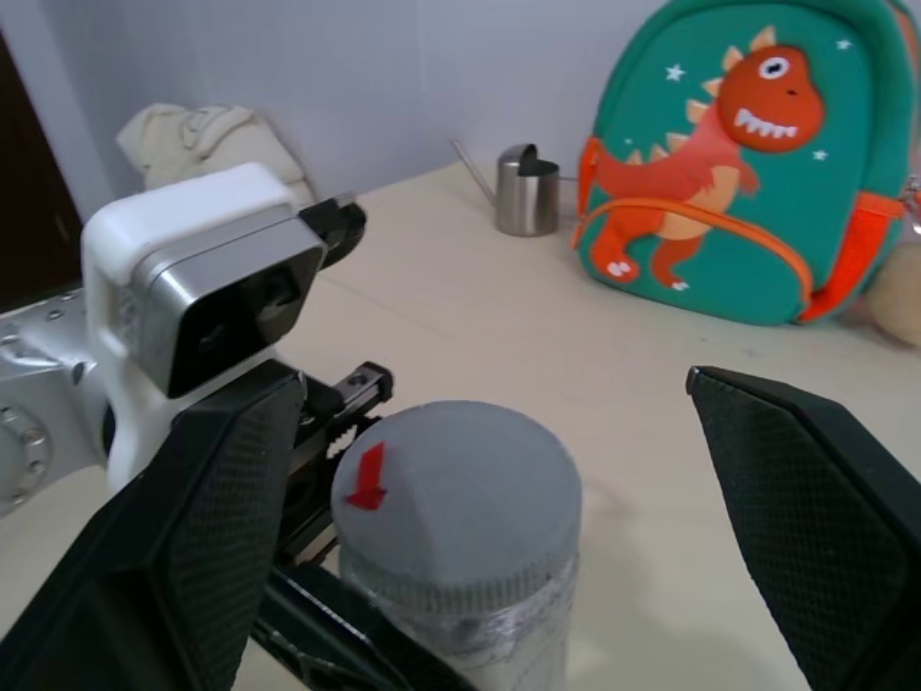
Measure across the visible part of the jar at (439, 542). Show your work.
Real size ≈ 5.3 cm
Opposite edges: (339, 537), (579, 551)
Size in pixels = √((579 - 339)² + (551 - 537)²) = 240 px
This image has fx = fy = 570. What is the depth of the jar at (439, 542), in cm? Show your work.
Distance = focal length × real size / size in pixels = 570 × 5.3 / 240 = 12.6 cm
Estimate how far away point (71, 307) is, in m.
0.177
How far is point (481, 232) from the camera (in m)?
0.669
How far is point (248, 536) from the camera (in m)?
0.076
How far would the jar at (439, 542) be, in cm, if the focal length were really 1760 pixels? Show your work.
Distance = focal length × real size / size in pixels = 1760 × 5.3 / 240 = 38.9 cm
